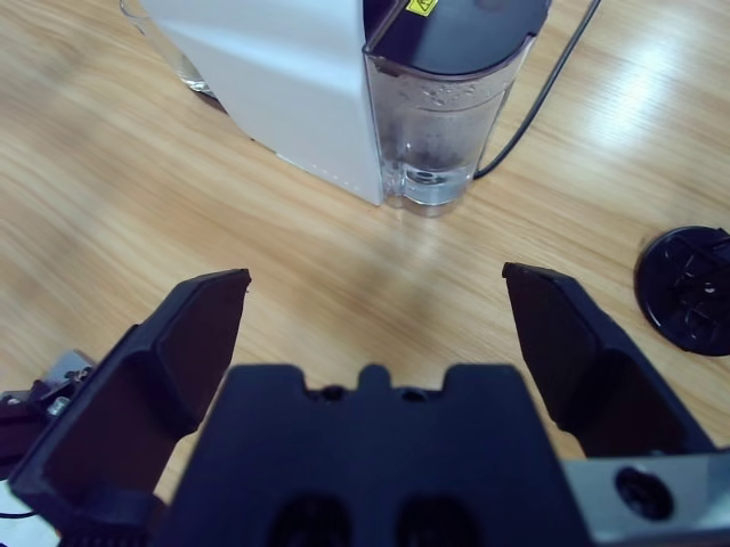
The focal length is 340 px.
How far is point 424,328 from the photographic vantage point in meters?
0.301

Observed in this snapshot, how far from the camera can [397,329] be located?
0.303 m

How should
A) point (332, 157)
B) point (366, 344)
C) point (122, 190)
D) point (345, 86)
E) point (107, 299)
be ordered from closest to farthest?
point (345, 86), point (332, 157), point (366, 344), point (107, 299), point (122, 190)

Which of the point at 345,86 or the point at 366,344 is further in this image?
the point at 366,344

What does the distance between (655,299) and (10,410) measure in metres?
0.525

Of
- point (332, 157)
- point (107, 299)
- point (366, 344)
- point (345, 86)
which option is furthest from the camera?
point (107, 299)

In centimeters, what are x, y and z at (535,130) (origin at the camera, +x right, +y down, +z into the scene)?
(15.8, -15.5, 33.1)

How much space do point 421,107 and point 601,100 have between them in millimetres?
263

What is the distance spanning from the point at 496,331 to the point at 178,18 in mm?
332

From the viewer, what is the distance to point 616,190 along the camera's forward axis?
1.018 feet

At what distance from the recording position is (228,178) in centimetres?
35.4

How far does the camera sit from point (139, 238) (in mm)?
349

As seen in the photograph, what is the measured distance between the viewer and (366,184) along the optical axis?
11.59 inches

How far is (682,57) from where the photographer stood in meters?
0.331

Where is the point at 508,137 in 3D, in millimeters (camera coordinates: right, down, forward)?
(132, -149, 332)

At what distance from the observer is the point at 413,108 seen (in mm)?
186

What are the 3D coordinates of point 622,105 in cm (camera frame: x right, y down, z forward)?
(24.3, -18.0, 32.7)

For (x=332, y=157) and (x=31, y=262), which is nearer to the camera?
(x=332, y=157)

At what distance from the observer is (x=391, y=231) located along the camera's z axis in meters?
0.324

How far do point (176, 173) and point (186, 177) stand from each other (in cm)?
1.3

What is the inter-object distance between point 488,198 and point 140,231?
0.353 m

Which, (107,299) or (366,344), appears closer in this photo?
(366,344)

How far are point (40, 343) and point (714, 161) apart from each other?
0.682 m
